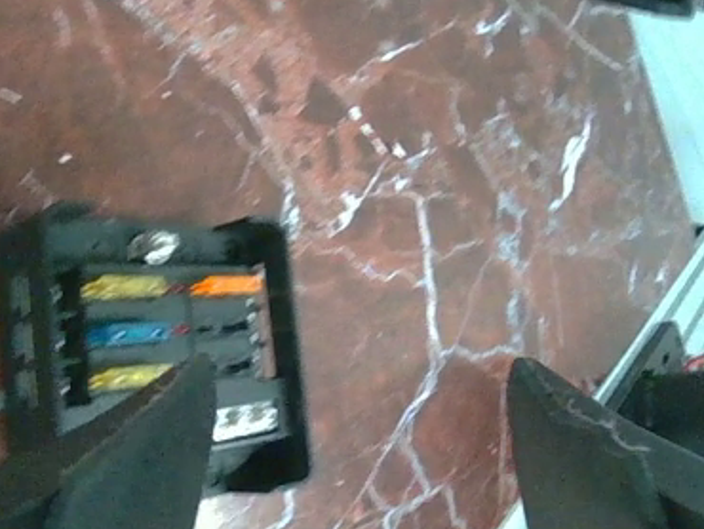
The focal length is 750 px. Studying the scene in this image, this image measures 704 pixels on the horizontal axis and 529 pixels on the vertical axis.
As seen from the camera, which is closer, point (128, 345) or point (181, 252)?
point (128, 345)

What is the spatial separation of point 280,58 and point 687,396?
333 millimetres

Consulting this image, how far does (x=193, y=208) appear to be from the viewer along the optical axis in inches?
10.32

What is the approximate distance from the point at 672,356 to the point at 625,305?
64 mm

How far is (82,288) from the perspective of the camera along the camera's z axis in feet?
0.652

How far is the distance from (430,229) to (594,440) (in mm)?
271

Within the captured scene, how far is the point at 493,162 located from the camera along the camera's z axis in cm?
42.5

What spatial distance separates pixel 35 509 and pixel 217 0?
24.8cm

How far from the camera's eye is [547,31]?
0.509 metres

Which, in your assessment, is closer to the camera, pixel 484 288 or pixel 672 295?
pixel 484 288

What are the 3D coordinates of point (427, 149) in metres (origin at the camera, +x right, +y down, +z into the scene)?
(0.038, -0.058, 0.376)

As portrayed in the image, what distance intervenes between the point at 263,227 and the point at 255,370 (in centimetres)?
4.7

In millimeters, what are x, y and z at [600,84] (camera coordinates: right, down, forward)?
(189, -136, 564)

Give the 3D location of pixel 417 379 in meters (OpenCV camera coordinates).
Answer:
(0.030, 0.053, 0.338)

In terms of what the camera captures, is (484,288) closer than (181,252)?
No

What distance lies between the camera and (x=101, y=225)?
22.1 centimetres

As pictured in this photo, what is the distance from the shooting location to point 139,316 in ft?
0.691

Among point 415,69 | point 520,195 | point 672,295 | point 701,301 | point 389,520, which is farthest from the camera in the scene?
point 701,301

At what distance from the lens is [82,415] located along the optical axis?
0.624 ft

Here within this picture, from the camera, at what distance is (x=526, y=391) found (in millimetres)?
137

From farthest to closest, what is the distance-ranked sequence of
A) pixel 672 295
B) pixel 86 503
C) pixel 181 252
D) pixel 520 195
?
pixel 672 295
pixel 520 195
pixel 181 252
pixel 86 503

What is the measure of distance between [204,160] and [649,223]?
1.428ft

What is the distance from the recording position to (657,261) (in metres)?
0.590
